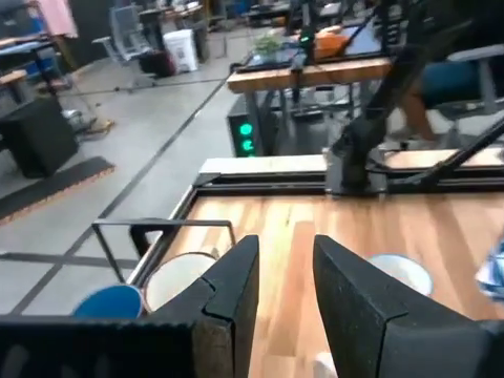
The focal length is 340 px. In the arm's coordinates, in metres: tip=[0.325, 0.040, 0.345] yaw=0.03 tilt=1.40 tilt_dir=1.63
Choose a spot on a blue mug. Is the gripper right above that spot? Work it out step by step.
Blue mug: at (113, 302)
Spot straight below the gripper: below the picture
Offset right in the picture ≈ -0.221 m
Offset up in the picture ≈ 0.198 m
Picture right, in the arm's axes = (cos(yaw), sin(yaw)) = (cos(0.03), sin(0.03)) = (1.000, 0.030)
Picture up, in the arm's axes = (-sin(yaw), cos(yaw)) = (-0.030, 1.000)
Move = offset right × picture right + offset up × picture up = -0.221 × (1.000, 0.030) + 0.198 × (-0.030, 1.000) = (-0.227, 0.191) m
Target = tip + move = (0.325, 0.040) + (-0.227, 0.191) = (0.098, 0.231) m
Length of the move = √((-0.227)² + 0.191²) = 0.297 m
Lined up (within 0.02 m)? 0.297 ≥ 0.02, so no
